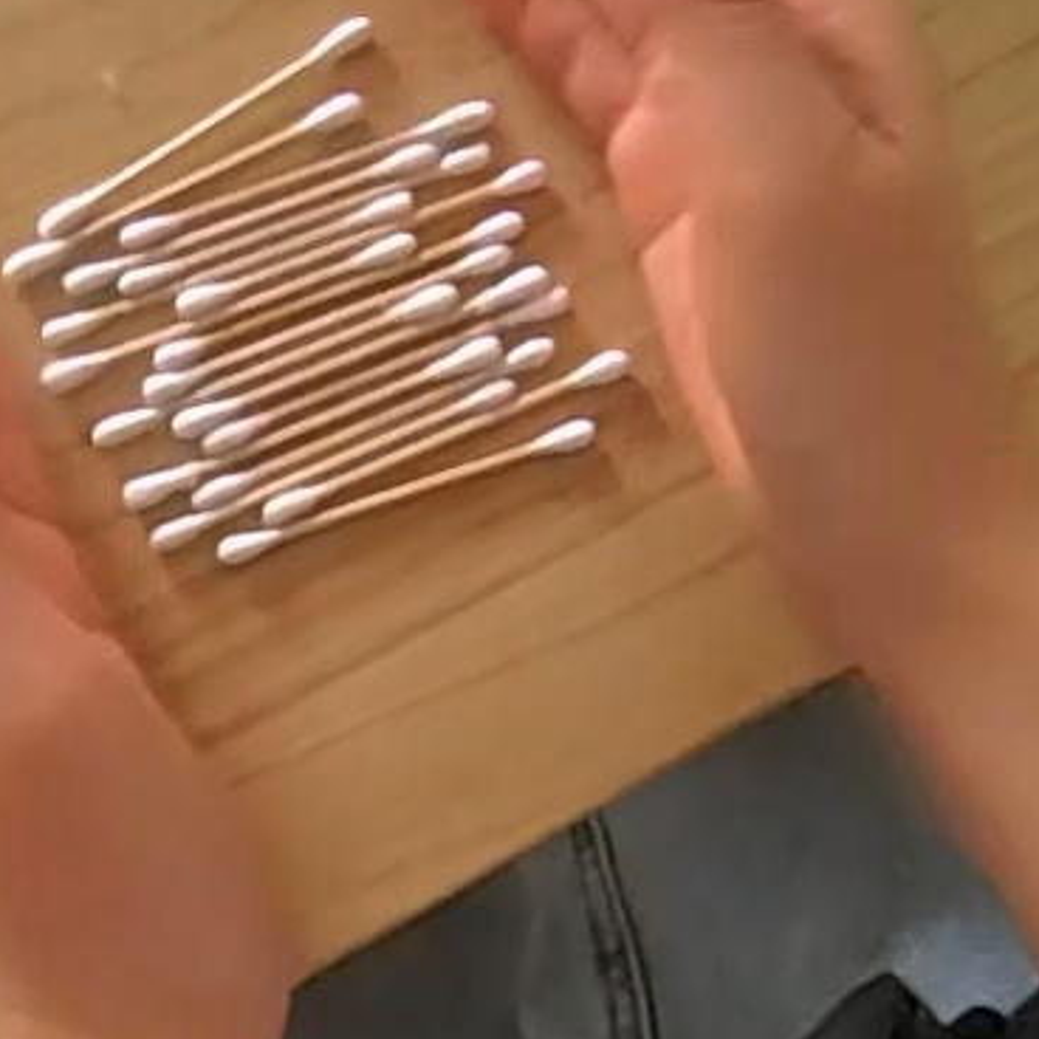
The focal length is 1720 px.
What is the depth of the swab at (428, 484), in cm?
31.2
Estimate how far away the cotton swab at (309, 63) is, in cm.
31.7
